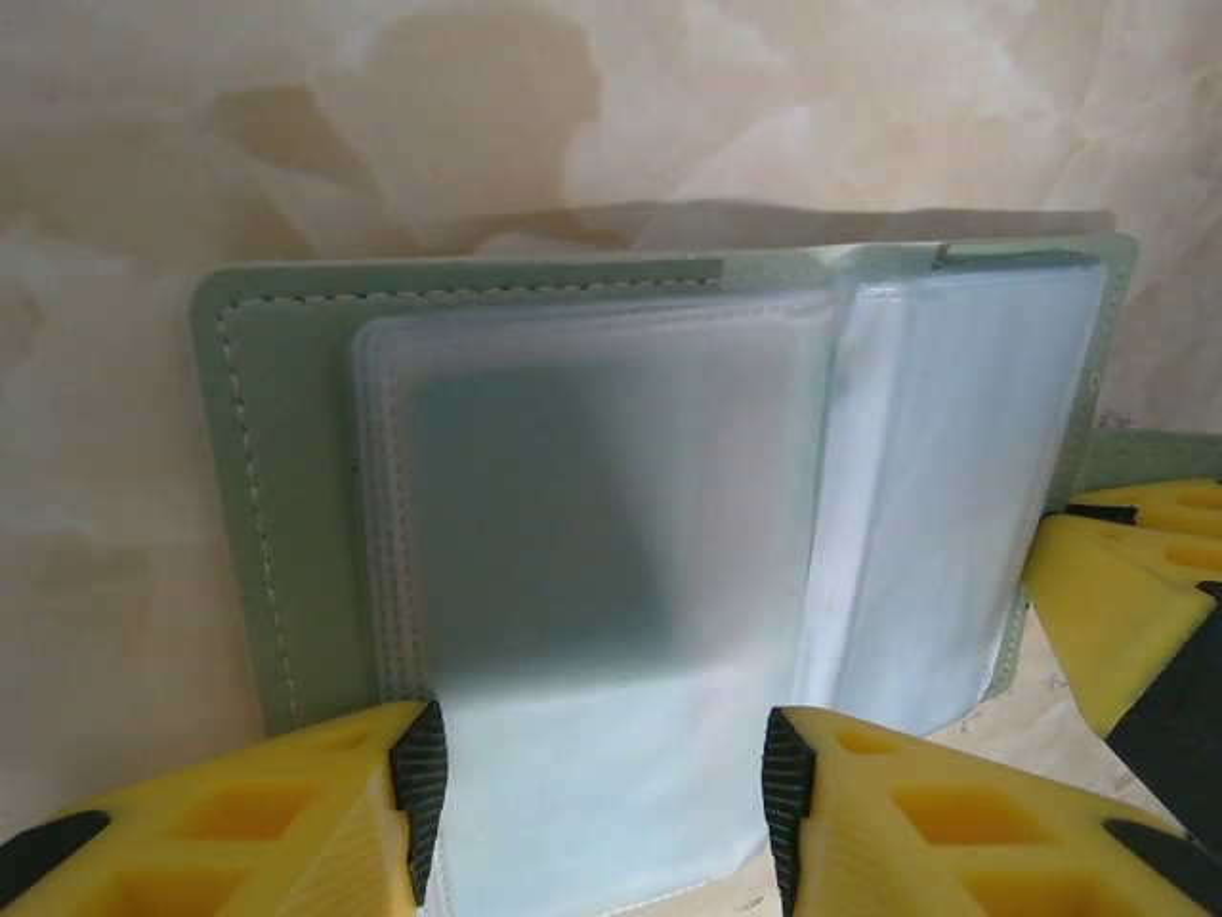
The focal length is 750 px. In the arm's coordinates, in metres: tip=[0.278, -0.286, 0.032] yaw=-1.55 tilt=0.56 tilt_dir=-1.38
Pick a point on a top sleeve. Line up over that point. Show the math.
Top sleeve: pixel (602, 793)
Where the gripper would land: (567, 697)
Offset right in the picture ≈ 0.006 m
Offset up in the picture ≈ -0.019 m
Picture right, in the arm's axes = (cos(yaw), sin(yaw)) = (cos(-1.55), sin(-1.55)) = (0.021, -1.000)
Picture up, in the arm's axes = (-sin(yaw), cos(yaw)) = (1.000, 0.021)
Move = offset right * picture right + offset up * picture up = 0.006 * (0.021, -1.000) + (-0.019) * (1.000, 0.021) = (-0.019, -0.006) m
New position = tip + move = (0.278, -0.286) + (-0.019, -0.006) = (0.259, -0.292) m
Distance to move = sqrt((-0.019)^2 + (-0.006)^2) = 0.01992 m
Lined up before moving (within 0.02 m)? 0.01992 < 0.02, so yes
